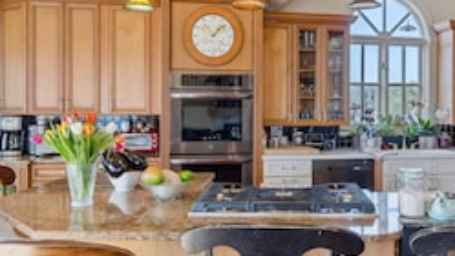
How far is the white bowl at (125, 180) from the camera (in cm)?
260.7
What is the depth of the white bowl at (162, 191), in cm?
243.3
